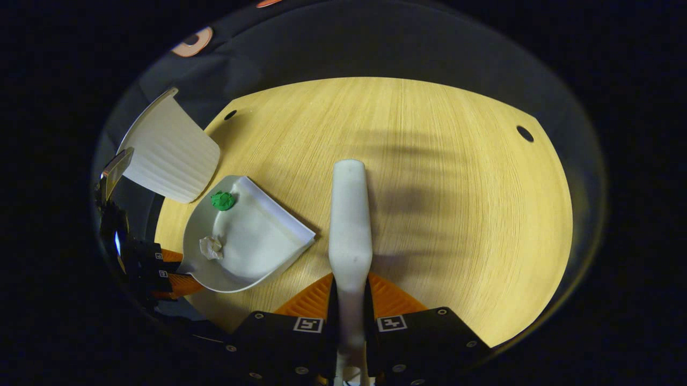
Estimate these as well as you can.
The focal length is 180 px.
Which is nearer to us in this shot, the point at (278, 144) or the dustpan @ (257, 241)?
That would be the dustpan @ (257, 241).
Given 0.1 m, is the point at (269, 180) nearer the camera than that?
no
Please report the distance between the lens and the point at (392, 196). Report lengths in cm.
Estimated at 19.9 cm.
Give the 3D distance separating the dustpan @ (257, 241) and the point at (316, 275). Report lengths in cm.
I'd say 9.7 cm.
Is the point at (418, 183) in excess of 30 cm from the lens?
no
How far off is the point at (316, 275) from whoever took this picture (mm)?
177 mm.
